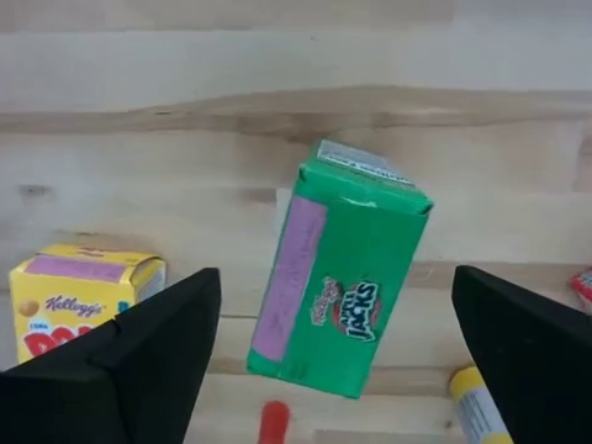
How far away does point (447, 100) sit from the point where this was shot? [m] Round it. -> 0.22 m
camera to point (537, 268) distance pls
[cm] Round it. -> 24 cm
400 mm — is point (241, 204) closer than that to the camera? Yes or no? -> yes
